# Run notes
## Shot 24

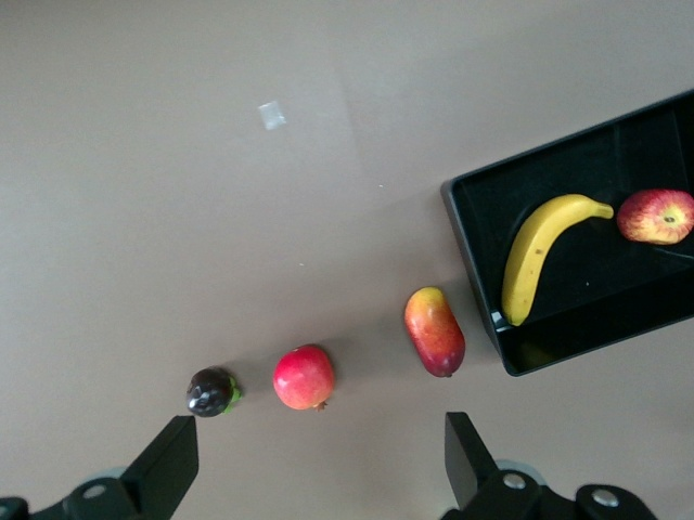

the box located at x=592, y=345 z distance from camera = 47.9 cm.
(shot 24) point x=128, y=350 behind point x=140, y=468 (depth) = 46.6 cm.
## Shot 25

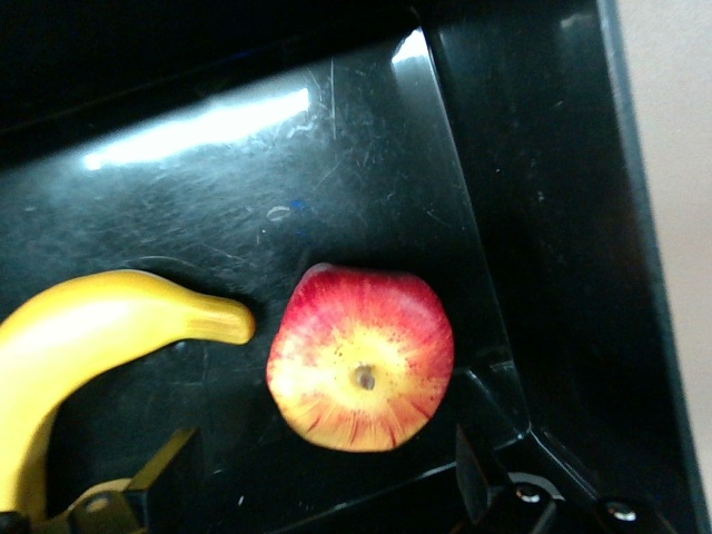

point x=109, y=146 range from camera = 17.8 cm.
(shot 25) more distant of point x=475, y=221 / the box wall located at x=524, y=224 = Point x=475, y=221.
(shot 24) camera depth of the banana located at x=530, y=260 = 51.6 cm.
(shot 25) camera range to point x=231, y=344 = 20.0 cm.
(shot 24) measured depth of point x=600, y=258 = 55.6 cm.
